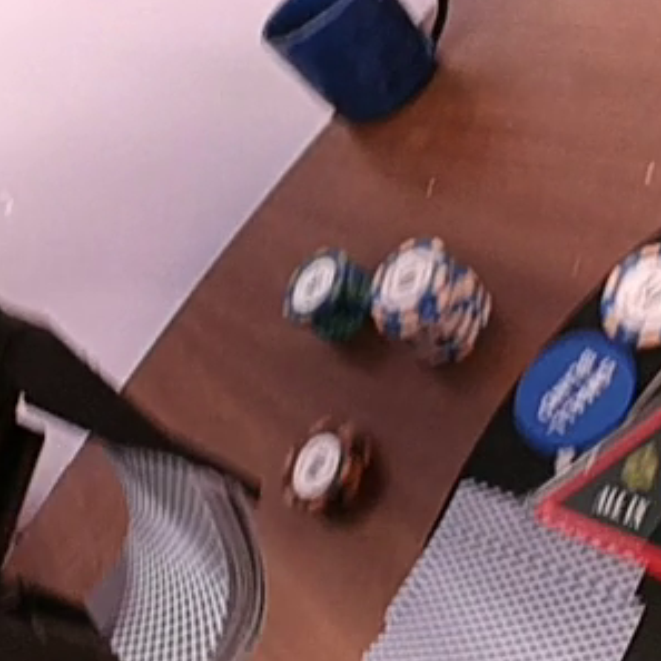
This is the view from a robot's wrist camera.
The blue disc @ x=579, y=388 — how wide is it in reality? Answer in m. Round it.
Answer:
0.05m
